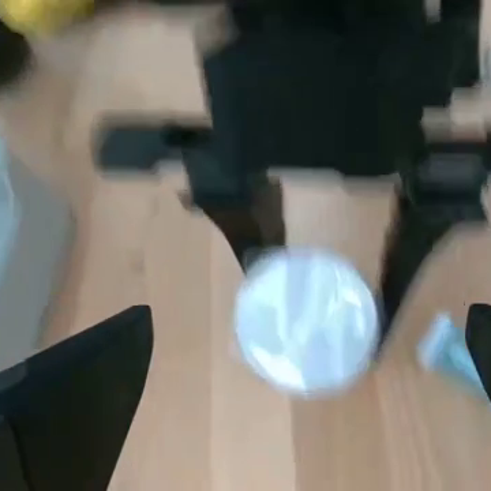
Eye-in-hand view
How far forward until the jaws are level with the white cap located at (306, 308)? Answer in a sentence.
The along-axis distance from the fingertips to the white cap located at (306, 308) works out to 2.9 cm.
